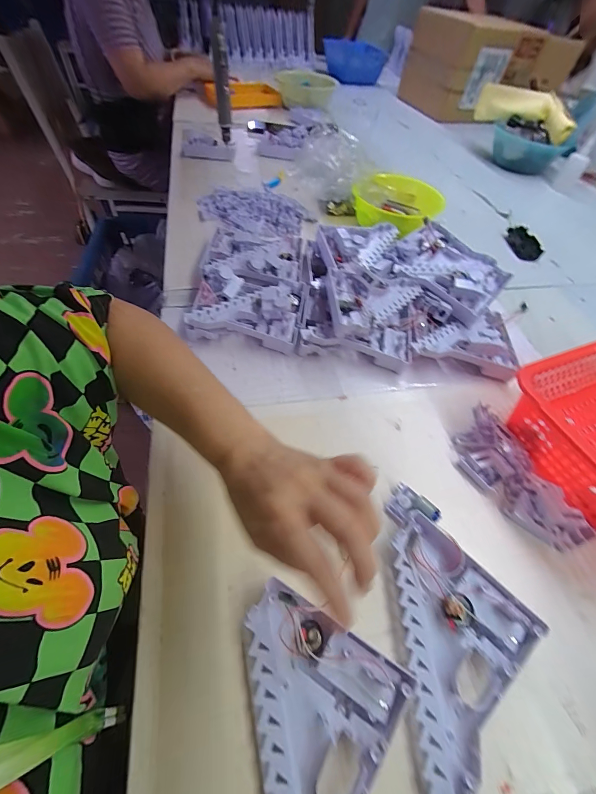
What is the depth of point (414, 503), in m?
0.336
